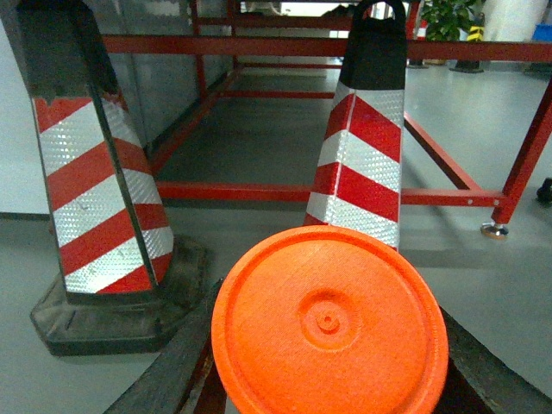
The distance from the camera to the spot at (346, 366) is 6.3 cm.
Depth-wise, the spot at (47, 48) exceeds the spot at (245, 280) by 46.7 cm.
Seen from the camera, of the spot at (57, 162) and the spot at (166, 311) the further one is the spot at (166, 311).
Relative to the camera, the spot at (187, 310) sits at a depth of 75.2 cm.
Seen from the camera, the spot at (85, 90) lies at a depth of 56.3 cm.
The actual distance between the spot at (57, 162) and the spot at (85, 90) is close to 13.8 cm.
